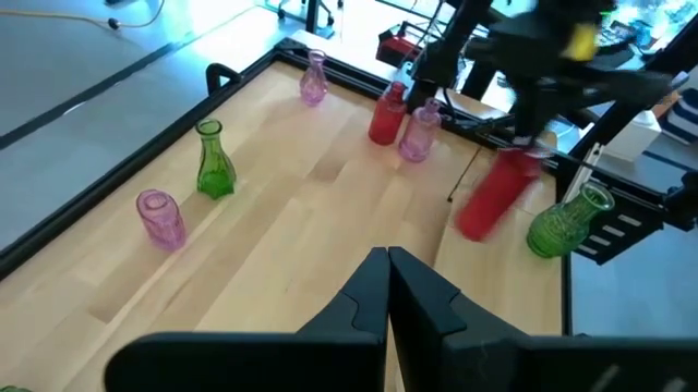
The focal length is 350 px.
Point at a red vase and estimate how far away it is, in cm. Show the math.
Pixel: (390, 108)
Edges: (379, 144), (399, 82)
Apparent size = √((399 - 379)² + (144 - 82)²) = 65 px
True size ≈ 12.9 cm
Depth = focal length · true size / apparent size = 350 · 12.9 / 65 = 69.5 cm
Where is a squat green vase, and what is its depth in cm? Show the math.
Pixel: (558, 230)
Edges: (531, 248), (610, 195)
Apparent size = √((610 - 531)² + (248 - 195)²) = 95 px
True size ≈ 13.7 cm
Depth = focal length · true size / apparent size = 350 · 13.7 / 95 = 50.5 cm
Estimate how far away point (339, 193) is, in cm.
63.7
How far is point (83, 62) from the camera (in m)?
1.99
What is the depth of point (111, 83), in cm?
192.3
